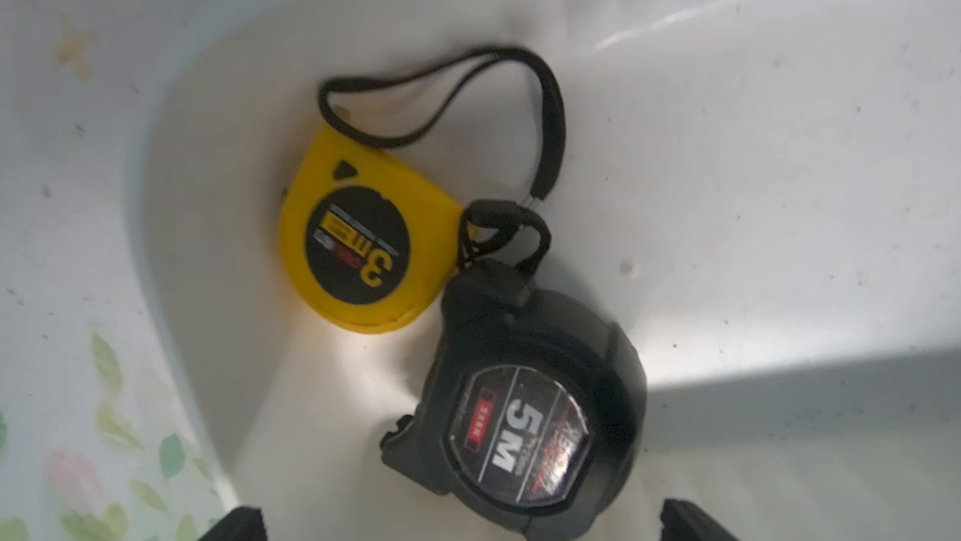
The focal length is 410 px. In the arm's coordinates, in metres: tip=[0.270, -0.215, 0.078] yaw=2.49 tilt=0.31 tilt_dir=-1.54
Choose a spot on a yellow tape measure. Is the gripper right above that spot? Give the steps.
Yellow tape measure: at (356, 249)
Spot straight below the gripper: (477, 447)
Gap right in the picture ≈ -0.041 m
Gap up in the picture ≈ 0.049 m
Picture right, in the arm's axes = (cos(yaw), sin(yaw)) = (cos(2.49), sin(2.49)) = (-0.795, 0.606)
Picture up, in the arm's axes = (-sin(yaw), cos(yaw)) = (-0.606, -0.795)
Move = gap right × picture right + gap up × picture up = -0.041 × (-0.795, 0.606) + 0.049 × (-0.606, -0.795) = (0.003, -0.064) m
Goal = tip + move = (0.270, -0.215) + (0.003, -0.064) = (0.273, -0.279) m
Length of the move = √(0.003² + (-0.064)²) = 0.064 m
Lined up (within 0.02 m)? 0.064 ≥ 0.02, so no
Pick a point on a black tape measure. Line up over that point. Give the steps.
Black tape measure: at (530, 424)
Spot straight below the gripper: (477, 447)
Gap right in the picture ≈ 0.015 m
Gap up in the picture ≈ 0.009 m
Picture right, in the arm's axes = (cos(yaw), sin(yaw)) = (cos(2.49), sin(2.49)) = (-0.795, 0.606)
Picture up, in the arm's axes = (-sin(yaw), cos(yaw)) = (-0.606, -0.795)
Move = gap right × picture right + gap up × picture up = 0.015 × (-0.795, 0.606) + 0.009 × (-0.606, -0.795) = (-0.017, 0.002) m
Goal = tip + move = (0.270, -0.215) + (-0.017, 0.002) = (0.253, -0.213) m
Length of the move = √((-0.017)² + 0.002²) = 0.017 m
Lined up before moving (within 0.02 m)? 0.017 < 0.02, so yes
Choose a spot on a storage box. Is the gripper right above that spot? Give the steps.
Storage box: at (781, 100)
Spot straight below the gripper: (477, 447)
Gap right in the picture ≈ 0.081 m
Gap up in the picture ≈ 0.088 m
Picture right, in the arm's axes = (cos(yaw), sin(yaw)) = (cos(2.49), sin(2.49)) = (-0.795, 0.606)
Picture up, in the arm's axes = (-sin(yaw), cos(yaw)) = (-0.606, -0.795)
Move = gap right × picture right + gap up × picture up = 0.081 × (-0.795, 0.606) + 0.088 × (-0.606, -0.795) = (-0.118, -0.021) m
Goal = tip + move = (0.270, -0.215) + (-0.118, -0.021) = (0.152, -0.236) m
Length of the move = √((-0.118)² + (-0.021)²) = 0.120 m
Lined up (within 0.02 m)? 0.120 ≥ 0.02, so no
